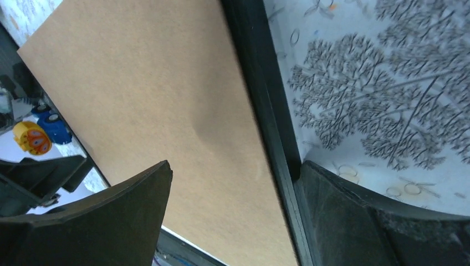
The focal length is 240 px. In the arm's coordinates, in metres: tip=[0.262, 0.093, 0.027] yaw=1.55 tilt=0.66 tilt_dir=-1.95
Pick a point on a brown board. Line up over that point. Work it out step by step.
Brown board: at (131, 60)
Spot straight below the gripper: (246, 155)
Error right in the picture ≈ -0.107 m
Error up in the picture ≈ 0.041 m
Picture right, in the arm's axes = (cos(yaw), sin(yaw)) = (cos(1.55), sin(1.55)) = (0.021, 1.000)
Picture up, in the arm's axes = (-sin(yaw), cos(yaw)) = (-1.000, 0.021)
Move = error right × picture right + error up × picture up = -0.107 × (0.021, 1.000) + 0.041 × (-1.000, 0.021) = (-0.043, -0.106) m
Goal = tip + move = (0.262, 0.093) + (-0.043, -0.106) = (0.219, -0.013) m
Distance to move = √((-0.043)² + (-0.106)²) = 0.114 m
Lined up before the move (within 0.02 m)? 0.114 ≥ 0.02, so no
